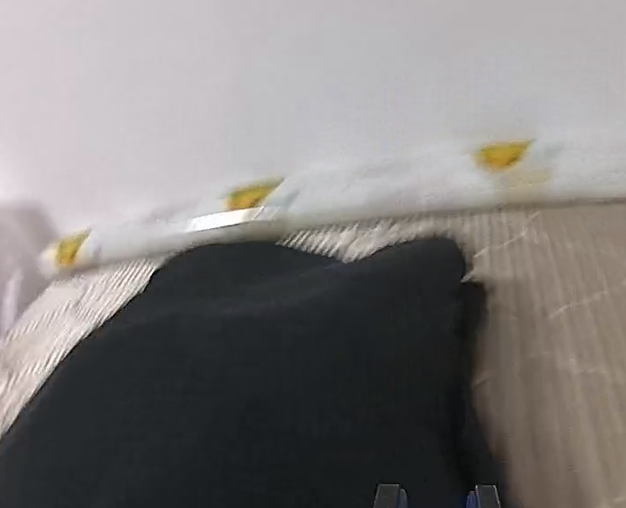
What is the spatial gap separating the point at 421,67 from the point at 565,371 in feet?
1.09

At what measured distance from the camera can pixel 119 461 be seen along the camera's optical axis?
187 mm

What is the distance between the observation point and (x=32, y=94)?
0.60 meters

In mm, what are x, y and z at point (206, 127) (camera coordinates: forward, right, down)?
(566, -114, -134)

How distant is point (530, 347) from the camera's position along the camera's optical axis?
273mm

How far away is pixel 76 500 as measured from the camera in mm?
178

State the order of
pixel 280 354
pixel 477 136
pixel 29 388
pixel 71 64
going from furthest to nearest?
pixel 71 64
pixel 477 136
pixel 29 388
pixel 280 354

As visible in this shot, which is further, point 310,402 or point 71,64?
point 71,64

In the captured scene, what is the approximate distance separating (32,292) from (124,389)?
51.0 cm

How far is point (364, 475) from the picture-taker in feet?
0.49

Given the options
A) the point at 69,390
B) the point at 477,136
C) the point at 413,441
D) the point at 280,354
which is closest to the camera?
the point at 413,441

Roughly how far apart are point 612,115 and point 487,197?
0.488ft

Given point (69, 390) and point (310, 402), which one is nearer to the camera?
point (310, 402)

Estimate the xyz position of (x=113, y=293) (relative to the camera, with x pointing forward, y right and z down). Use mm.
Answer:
(524, -199, 31)

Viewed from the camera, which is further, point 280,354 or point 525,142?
point 525,142

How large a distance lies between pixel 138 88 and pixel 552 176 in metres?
0.43

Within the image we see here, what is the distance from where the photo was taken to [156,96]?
56.6 centimetres

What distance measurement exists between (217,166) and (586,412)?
0.46m

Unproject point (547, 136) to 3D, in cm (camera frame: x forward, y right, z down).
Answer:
(46.2, 20.4, -11.3)

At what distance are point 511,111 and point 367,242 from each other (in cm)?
18.3

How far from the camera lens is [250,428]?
0.18 m

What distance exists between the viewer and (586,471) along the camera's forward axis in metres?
0.19

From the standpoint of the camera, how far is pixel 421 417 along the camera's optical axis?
0.541ft
